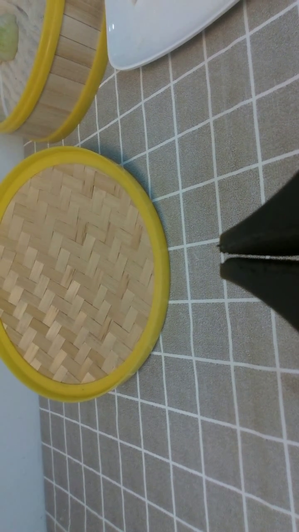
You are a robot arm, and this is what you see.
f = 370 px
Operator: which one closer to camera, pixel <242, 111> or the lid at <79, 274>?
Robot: pixel <242, 111>
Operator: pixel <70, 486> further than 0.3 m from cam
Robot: yes
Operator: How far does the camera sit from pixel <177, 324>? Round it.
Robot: 0.33 m
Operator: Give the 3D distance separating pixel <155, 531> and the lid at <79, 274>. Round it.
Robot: 0.25 m
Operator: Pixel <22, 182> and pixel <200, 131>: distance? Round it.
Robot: 0.21 m
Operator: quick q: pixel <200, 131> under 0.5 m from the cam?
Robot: yes
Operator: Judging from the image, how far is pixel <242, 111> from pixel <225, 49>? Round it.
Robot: 0.05 m
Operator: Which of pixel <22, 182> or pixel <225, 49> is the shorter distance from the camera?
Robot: pixel <225, 49>
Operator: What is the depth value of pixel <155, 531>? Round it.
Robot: 0.34 m
